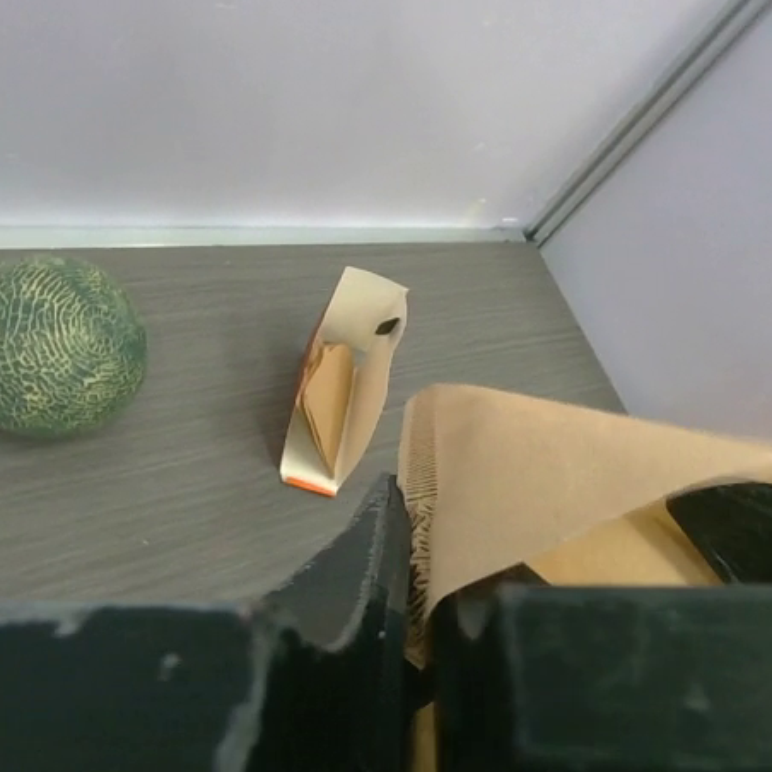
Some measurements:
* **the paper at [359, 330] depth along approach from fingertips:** 326 mm
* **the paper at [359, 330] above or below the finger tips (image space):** above
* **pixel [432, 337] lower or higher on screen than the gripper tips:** higher
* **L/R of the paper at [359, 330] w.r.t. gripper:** left
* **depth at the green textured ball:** 397 mm
